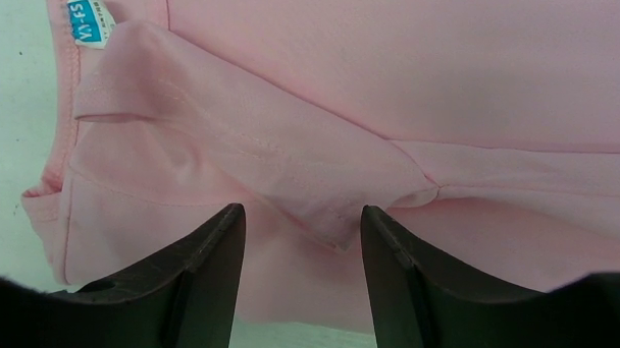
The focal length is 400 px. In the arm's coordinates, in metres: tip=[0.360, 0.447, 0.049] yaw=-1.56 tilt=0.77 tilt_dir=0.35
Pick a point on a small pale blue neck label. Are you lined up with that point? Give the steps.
Small pale blue neck label: at (91, 18)
Spot straight below the gripper: (311, 194)
Error right in the picture ≈ -0.117 m
Error up in the picture ≈ 0.079 m
Picture right, in the arm's axes = (cos(yaw), sin(yaw)) = (cos(-1.56), sin(-1.56)) = (0.011, -1.000)
Picture up, in the arm's axes = (-sin(yaw), cos(yaw)) = (1.000, 0.011)
Move = error right × picture right + error up × picture up = -0.117 × (0.011, -1.000) + 0.079 × (1.000, 0.011) = (0.078, 0.118) m
New position = tip + move = (0.360, 0.447) + (0.078, 0.118) = (0.438, 0.565) m
Distance to move = √(0.078² + 0.118²) = 0.141 m
Lined up (within 0.02 m)? 0.141 ≥ 0.02, so no
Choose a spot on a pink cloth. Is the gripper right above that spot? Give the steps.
Pink cloth: at (306, 69)
Spot straight below the gripper: (311, 194)
Error right in the picture ≈ -0.006 m
Error up in the picture ≈ 0.052 m
Picture right, in the arm's axes = (cos(yaw), sin(yaw)) = (cos(-1.56), sin(-1.56)) = (0.011, -1.000)
Picture up, in the arm's axes = (-sin(yaw), cos(yaw)) = (1.000, 0.011)
Move = error right × picture right + error up × picture up = -0.006 × (0.011, -1.000) + 0.052 × (1.000, 0.011) = (0.052, 0.007) m
New position = tip + move = (0.360, 0.447) + (0.052, 0.007) = (0.412, 0.454) m
Distance to move = √(0.052² + 0.007²) = 0.052 m
Lined up (within 0.02 m)? 0.052 ≥ 0.02, so no
